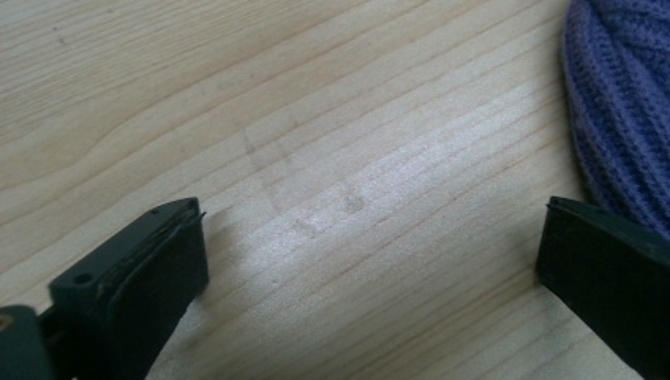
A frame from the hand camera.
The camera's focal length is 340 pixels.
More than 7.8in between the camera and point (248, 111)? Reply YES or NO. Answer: NO
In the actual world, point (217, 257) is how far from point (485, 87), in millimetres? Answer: 99mm
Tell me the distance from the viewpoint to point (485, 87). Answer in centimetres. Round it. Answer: 11cm
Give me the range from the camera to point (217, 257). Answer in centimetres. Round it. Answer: 10cm
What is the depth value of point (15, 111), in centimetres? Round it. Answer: 11cm
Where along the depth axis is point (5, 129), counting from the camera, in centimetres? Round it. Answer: 11cm
